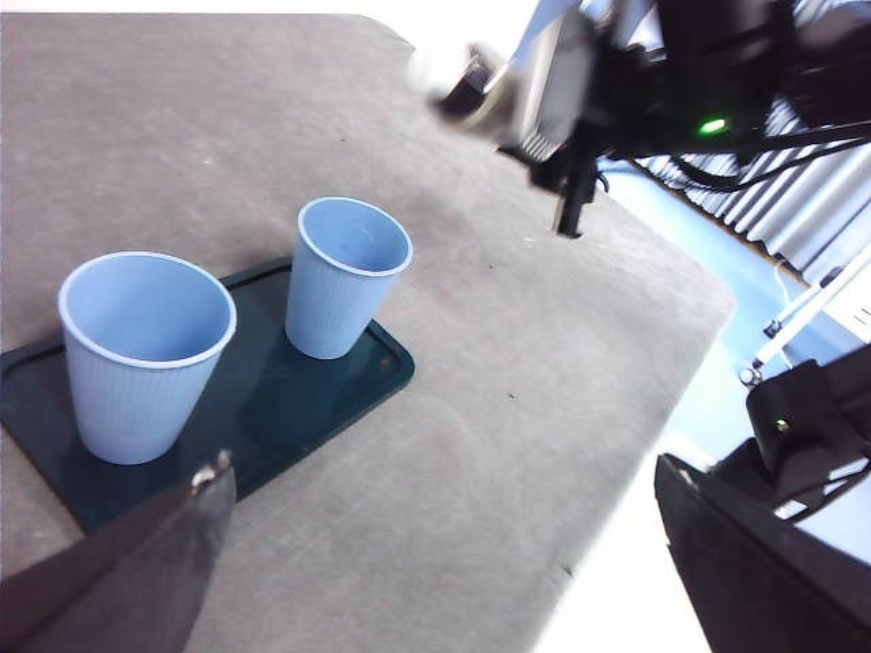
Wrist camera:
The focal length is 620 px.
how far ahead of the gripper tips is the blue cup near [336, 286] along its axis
About 30.6cm.
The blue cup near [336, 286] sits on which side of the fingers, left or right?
Should be left.
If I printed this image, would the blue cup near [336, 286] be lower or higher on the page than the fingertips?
In the image, the blue cup near [336, 286] appears higher than the fingertips.
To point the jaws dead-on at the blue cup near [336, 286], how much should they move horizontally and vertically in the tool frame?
You'd move 7.7cm left and 5.2cm down.
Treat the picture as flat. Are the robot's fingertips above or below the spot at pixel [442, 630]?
In the picture, the robot's fingertips are above the spot at pixel [442, 630].
